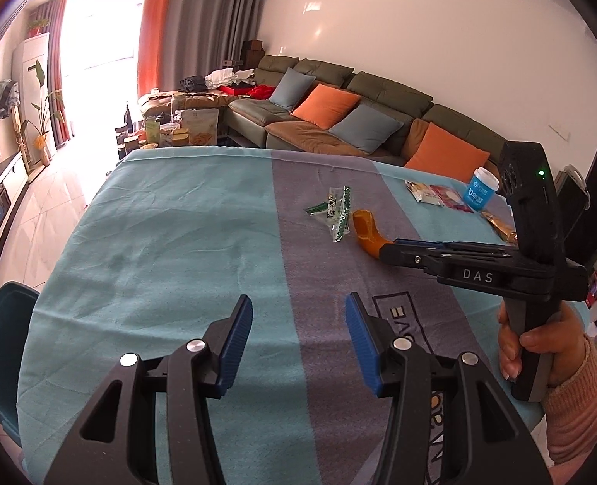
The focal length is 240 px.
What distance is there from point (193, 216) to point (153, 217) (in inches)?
1.49

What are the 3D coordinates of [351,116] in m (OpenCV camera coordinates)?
(0.372, -0.894, 1.492)

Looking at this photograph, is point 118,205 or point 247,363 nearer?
point 247,363

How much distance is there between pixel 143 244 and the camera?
0.533ft

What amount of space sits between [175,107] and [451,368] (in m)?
1.81

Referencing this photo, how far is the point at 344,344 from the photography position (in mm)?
143

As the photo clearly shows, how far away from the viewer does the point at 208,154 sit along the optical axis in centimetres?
27.4

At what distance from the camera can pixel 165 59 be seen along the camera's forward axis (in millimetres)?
2126

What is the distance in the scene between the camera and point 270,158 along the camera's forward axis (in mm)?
292

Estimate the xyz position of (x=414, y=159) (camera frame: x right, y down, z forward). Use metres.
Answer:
(0.713, -0.503, 1.273)

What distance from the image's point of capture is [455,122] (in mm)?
1145

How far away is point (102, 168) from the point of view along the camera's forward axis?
1528mm

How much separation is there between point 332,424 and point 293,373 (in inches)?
1.53

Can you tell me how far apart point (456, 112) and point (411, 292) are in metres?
1.61

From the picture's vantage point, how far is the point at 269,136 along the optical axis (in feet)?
5.11

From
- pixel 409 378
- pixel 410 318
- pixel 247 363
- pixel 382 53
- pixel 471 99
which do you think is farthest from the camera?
pixel 382 53

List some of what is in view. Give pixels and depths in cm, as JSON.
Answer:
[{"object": "long green sofa", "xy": [377, 105], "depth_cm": 144.5}]

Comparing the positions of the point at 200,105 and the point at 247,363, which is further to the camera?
the point at 200,105
